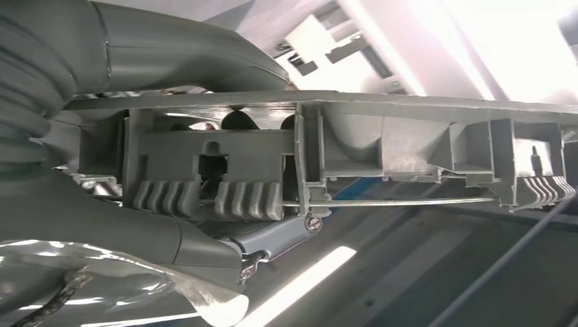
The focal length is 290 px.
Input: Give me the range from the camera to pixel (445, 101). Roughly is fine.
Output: About 9cm
